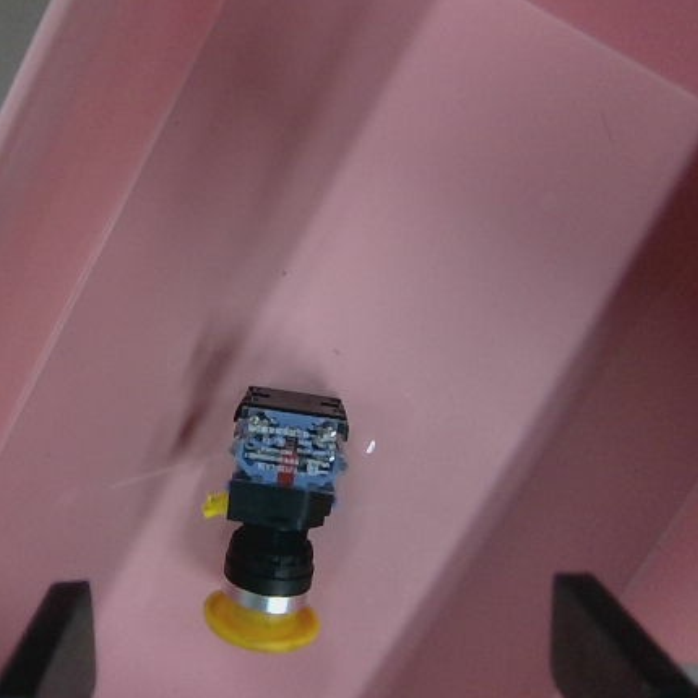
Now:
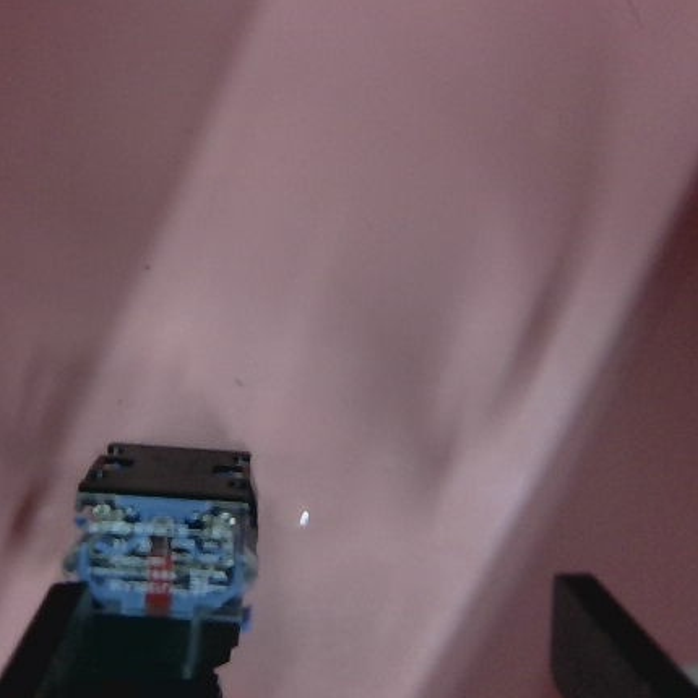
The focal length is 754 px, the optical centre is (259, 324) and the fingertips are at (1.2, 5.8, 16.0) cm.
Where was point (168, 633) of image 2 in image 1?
[289, 499]
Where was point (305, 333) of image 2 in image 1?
[382, 325]
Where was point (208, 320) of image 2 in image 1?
[321, 311]
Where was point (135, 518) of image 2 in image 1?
[276, 425]
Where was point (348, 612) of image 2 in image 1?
[394, 513]
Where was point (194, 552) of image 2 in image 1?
[311, 449]
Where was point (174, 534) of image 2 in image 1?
[299, 436]
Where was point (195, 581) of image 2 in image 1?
[310, 467]
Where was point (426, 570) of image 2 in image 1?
[449, 487]
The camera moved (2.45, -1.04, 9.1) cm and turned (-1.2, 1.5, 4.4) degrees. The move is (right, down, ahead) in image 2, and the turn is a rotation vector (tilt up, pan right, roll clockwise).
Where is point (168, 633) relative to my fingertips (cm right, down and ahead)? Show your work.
Same point in image 1: (289, 499)
Lens distortion: small
With the camera's turn undone = (289, 499) rotated by (1.2, -1.5, -4.4) degrees = (282, 480)
Disparity in y = 480 - 633 = -153 px
Pixels from centre = 480 - 324 = 156 px
Depth = (focal length * move down - pixels from centre * move ahead) / disparity = (754 * (-1.04) - 156 * 9.1) / (-153) = (-784.16 - 1419.6) / (-153) = -2203.76 / (-153) = 14.4 cm
Right of the camera = (x - centre x) * depth / focal length = (168 - 259) * 14.4 / 754 = -1.7 cm
Down from the camera = (y - centre y) * depth / focal length = (633 - 324) * 14.4 / 754 = 5.9 cm
From the fingertips = (right, down, depth) - fingertips = (-1.7, 5.9, 14.4) - (1.2, 5.8, 16.0) = (-2.9, 0.1, -1.6) cm
Between the fingers? maybe
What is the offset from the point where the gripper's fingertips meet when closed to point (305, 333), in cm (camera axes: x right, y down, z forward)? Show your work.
Same point in image 1: (382, 325)
Lens distortion: small
With the camera's turn undone = (382, 325) rotated by (1.2, -1.5, -4.4) degrees = (361, 301)
Disparity in x = 361 - 305 = 56 px
Pixels from centre = 361 - 259 = 102 px
Depth = (focal length * move right - pixels from centre * move ahead) / disparity = (754 * 2.45 - 102 * 9.1) / 56 = (1847.3 - 928.2) / 56 = 919.1 / 56 = 16.4 cm
Right of the camera = (x - centre x) * depth / focal length = (305 - 259) * 16.4 / 754 = 1.0 cm
Down from the camera = (y - centre y) * depth / focal length = (333 - 324) * 16.4 / 754 = 0.2 cm
From the fingertips = (right, down, depth) - fingertips = (1.0, 0.2, 16.4) - (1.2, 5.8, 16.0) = (-0.2, -5.6, 0.4) cm
Between the fingers? no
